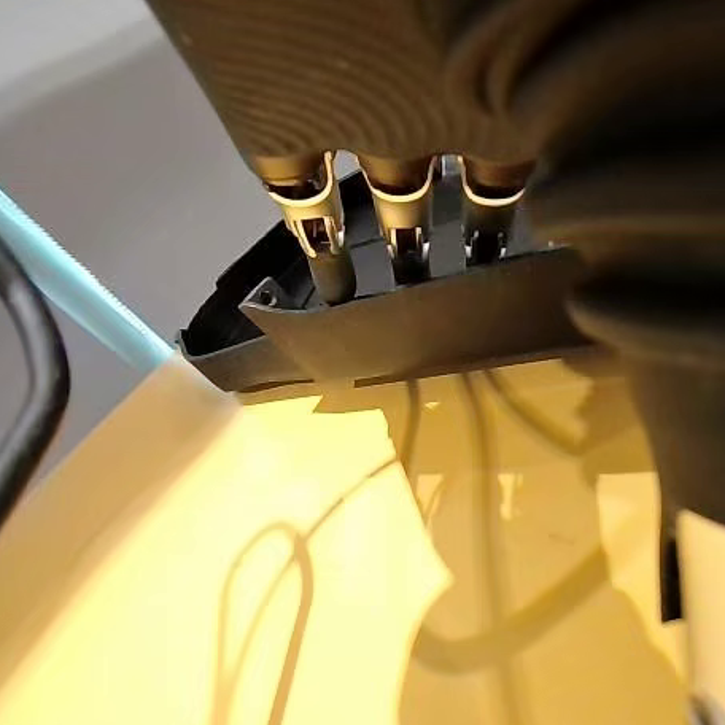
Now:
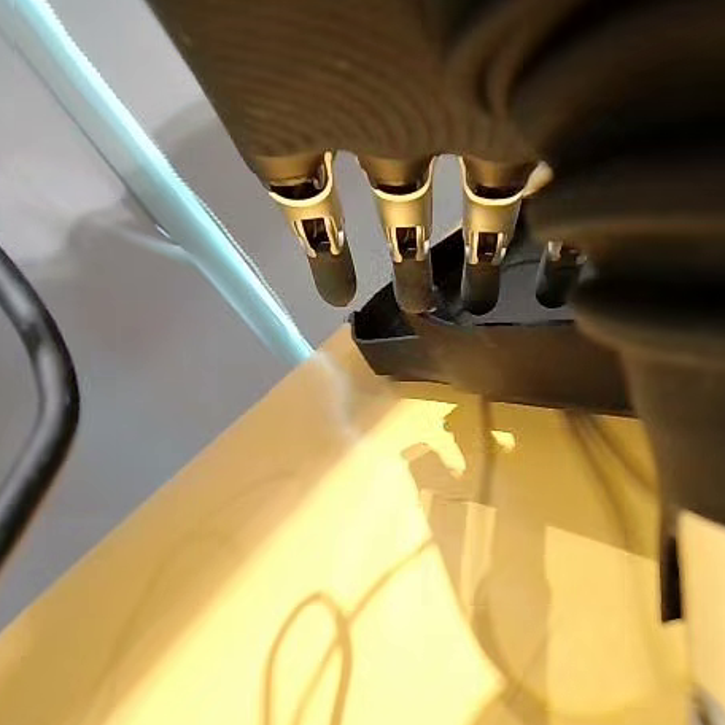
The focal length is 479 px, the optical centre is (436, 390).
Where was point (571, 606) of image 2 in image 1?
[323, 715]
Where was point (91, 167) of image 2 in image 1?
out of view
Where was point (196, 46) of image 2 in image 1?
on the gripper
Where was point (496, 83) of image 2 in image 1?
on the gripper
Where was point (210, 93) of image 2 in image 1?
on the gripper
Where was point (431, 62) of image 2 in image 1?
on the gripper
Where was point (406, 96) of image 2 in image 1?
on the gripper
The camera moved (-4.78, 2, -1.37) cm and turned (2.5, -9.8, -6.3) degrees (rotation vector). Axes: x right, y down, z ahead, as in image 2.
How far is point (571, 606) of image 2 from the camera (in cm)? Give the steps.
Same point in image 1: (323, 715)
Lens distortion: small
Without the rotation = (323, 715) rotated by (-2.5, 9.8, 6.3) degrees = (369, 725)
Shift in x = 369 - 571 = -202 px
Pixels from centre = 369 - 436 = -67 px
Depth = (focal length × move right - pixels from centre × move ahead) / shift = (479 × (-4.78) - (-67) × (-1.37)) / (-202) = (-2289.62 - 91.79) / (-202) = -2381.41 / (-202) = 11.8 cm
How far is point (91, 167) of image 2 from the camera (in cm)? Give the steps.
Same point in image 1: out of view, so can't triangulate
Depth ≈ 50.4 cm
